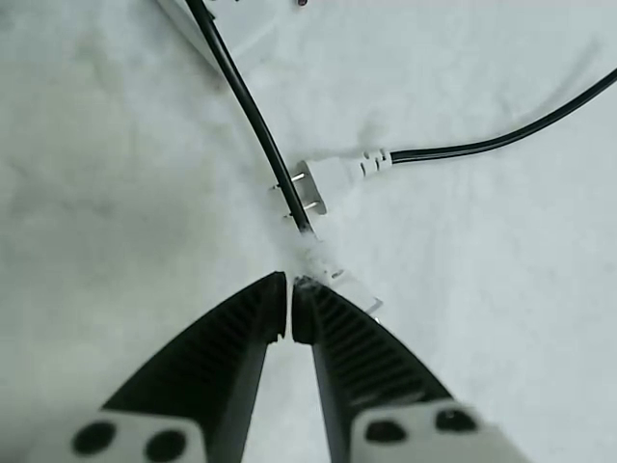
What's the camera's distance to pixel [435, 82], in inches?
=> Approx. 7.5 in
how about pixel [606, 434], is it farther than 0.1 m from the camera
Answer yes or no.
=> Yes
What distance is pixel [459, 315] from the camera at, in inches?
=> Approx. 7.3 in
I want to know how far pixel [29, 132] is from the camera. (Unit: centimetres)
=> Approx. 17.2 cm
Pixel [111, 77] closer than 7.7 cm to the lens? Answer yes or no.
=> No
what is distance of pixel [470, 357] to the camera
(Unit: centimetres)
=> Approx. 18.6 cm
